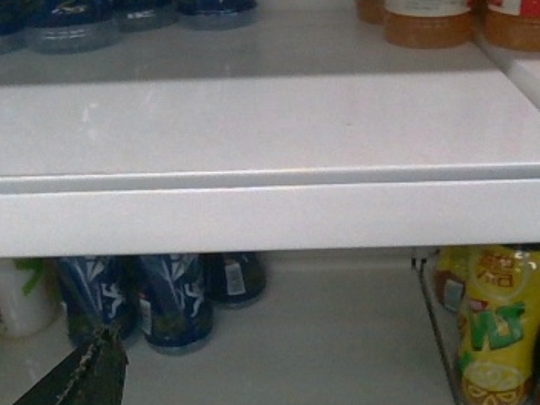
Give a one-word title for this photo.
Shelves
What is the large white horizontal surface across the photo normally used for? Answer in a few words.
Holding and displaying items
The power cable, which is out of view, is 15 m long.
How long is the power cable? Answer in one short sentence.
The power cable is 15 m long.
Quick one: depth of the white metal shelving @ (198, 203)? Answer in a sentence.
The depth of the white metal shelving @ (198, 203) is 10.7 in.
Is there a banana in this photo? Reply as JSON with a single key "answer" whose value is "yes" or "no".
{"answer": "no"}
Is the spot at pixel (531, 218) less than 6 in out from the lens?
No
